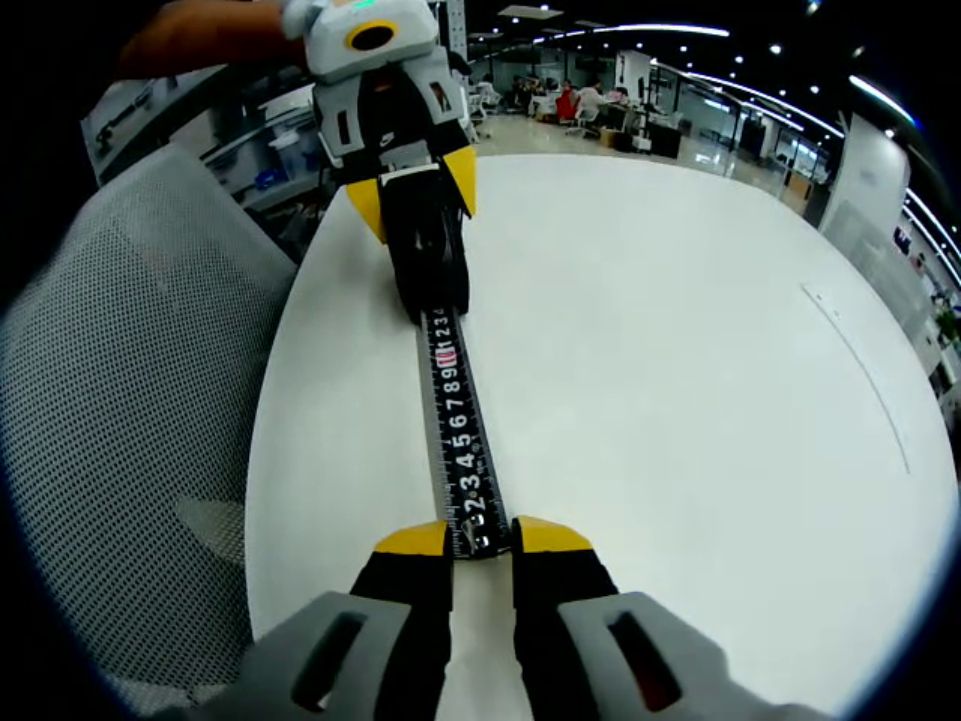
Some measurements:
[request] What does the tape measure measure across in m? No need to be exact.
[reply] Maybe 0.02 m.
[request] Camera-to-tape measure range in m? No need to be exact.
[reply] Estimated at 0.12 m.
